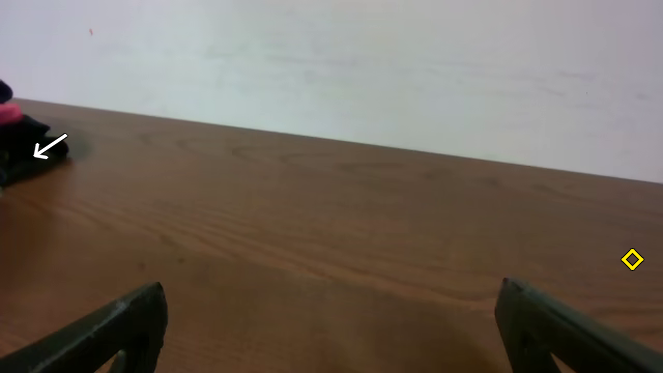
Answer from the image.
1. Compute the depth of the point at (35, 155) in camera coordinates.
50.5 centimetres
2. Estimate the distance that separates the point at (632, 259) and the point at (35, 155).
80.2 centimetres
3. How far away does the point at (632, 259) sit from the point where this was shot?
36.7 centimetres
